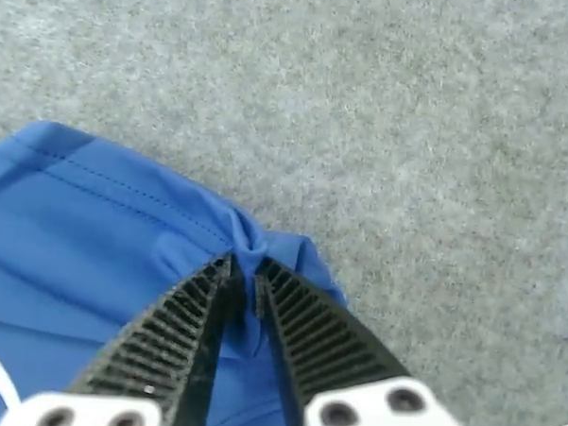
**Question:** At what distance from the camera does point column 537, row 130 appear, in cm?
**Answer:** 18.4 cm.

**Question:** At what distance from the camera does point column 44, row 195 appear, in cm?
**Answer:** 14.5 cm.

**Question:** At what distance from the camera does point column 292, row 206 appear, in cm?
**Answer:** 16.4 cm.

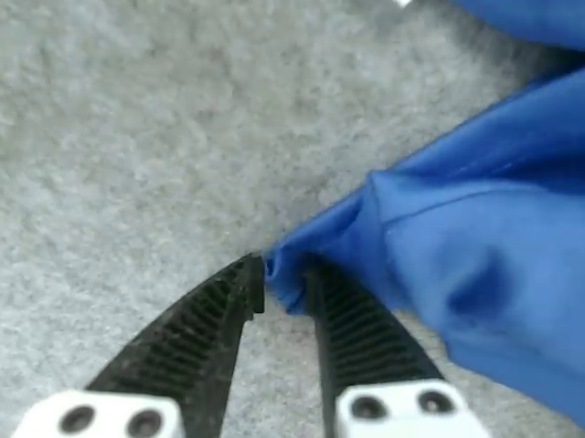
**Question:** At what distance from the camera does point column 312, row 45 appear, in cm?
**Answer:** 8.6 cm.

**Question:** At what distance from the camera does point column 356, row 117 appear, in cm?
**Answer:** 9.3 cm.

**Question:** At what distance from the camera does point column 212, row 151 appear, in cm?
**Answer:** 9.8 cm.

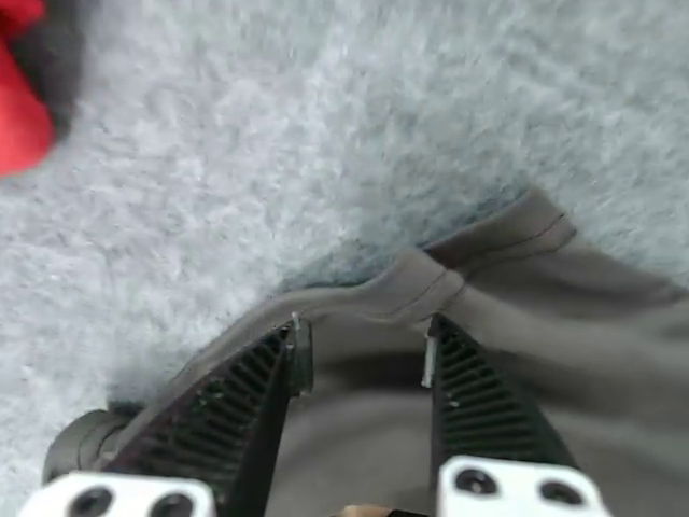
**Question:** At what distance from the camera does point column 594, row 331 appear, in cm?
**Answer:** 14.9 cm.

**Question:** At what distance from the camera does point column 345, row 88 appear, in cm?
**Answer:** 12.2 cm.

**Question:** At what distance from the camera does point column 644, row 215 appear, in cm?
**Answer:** 14.4 cm.

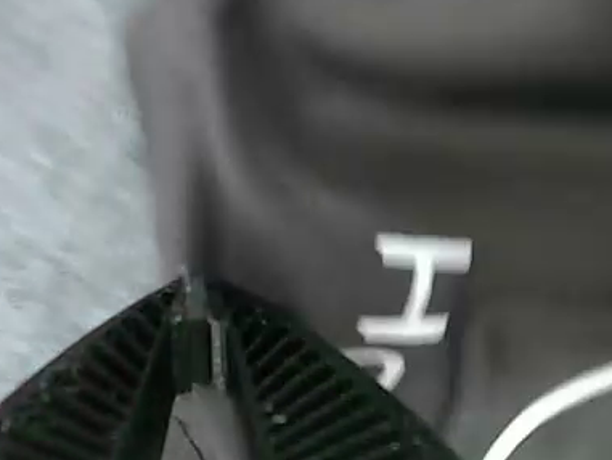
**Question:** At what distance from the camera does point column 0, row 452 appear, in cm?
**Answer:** 8.5 cm.

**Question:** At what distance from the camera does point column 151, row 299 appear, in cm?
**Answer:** 12.0 cm.

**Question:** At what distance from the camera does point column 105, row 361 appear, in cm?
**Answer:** 10.5 cm.

